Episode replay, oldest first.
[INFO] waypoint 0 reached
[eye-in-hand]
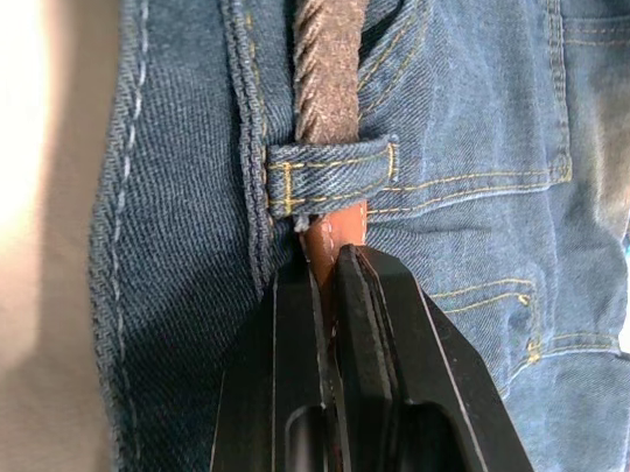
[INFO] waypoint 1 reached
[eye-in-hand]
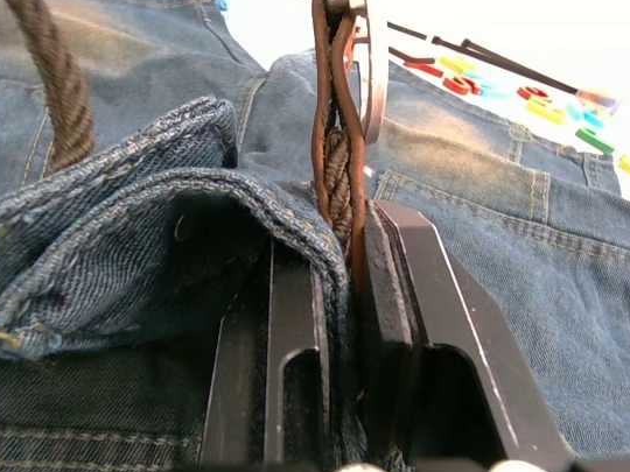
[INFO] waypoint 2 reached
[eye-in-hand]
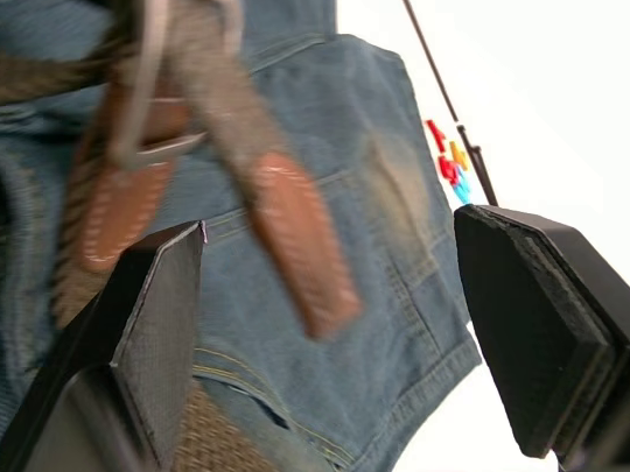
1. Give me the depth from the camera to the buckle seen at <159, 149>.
Somewhere near 99 millimeters.
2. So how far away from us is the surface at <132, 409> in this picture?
About 64 millimeters.
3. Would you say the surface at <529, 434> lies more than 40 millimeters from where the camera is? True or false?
True.
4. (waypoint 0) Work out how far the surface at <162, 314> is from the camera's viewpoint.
79 millimeters.
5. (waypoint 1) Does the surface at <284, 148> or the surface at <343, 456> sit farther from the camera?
The farther one is the surface at <284, 148>.
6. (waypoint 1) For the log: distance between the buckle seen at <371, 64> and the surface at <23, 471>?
98 millimeters
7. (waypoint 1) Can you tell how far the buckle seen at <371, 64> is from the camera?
Close to 72 millimeters.
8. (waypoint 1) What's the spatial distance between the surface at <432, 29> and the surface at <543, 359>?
Just about 515 millimeters.
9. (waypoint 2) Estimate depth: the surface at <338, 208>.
Close to 304 millimeters.
